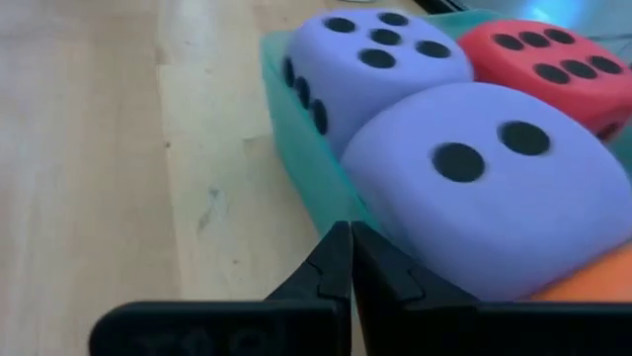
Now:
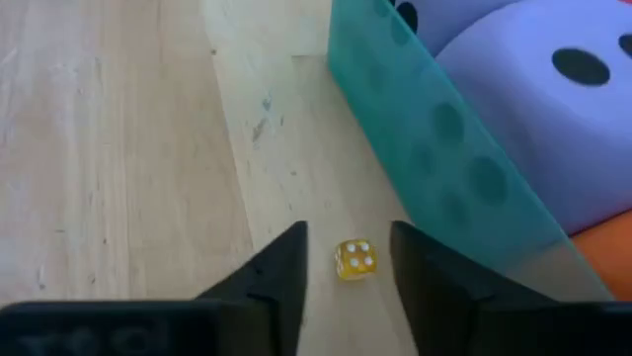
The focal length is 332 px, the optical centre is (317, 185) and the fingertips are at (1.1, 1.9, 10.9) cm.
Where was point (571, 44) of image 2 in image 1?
[450, 139]
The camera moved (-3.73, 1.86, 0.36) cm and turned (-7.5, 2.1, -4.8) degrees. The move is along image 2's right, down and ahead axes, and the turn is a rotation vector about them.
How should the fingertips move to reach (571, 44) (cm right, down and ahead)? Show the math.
In image 1: (450, 139)
Lens distortion: small
Corrected for the turn = (450, 139) rotated by (7.5, -2.1, 4.8) degrees = (444, 106)
Shift in x = 444 − 571 = -127 px
Pixels from centre = 444 − 317 = 127 px
Depth = (focal length × move right − pixels from centre × move ahead) ÷ shift = (332 × (-3.73) − 127 × 0.36) ÷ (-127) = (-1238.36 − 45.72) ÷ (-127) = -1284.08 ÷ (-127) = 10.1 cm
Right of the camera = (x − centre x) × depth ÷ focal length = (571 − 317) × 10.1 ÷ 332 = 7.7 cm
Down from the camera = (y − centre y) × depth ÷ focal length = (44 − 185) × 10.1 ÷ 332 = -4.3 cm
From the fingertips = (right, down, depth) − fingertips = (7.7, -4.3, 10.1) − (1.1, 1.9, 10.9) = (6.6, -6.2, -0.8) cm
Between the fingers? no
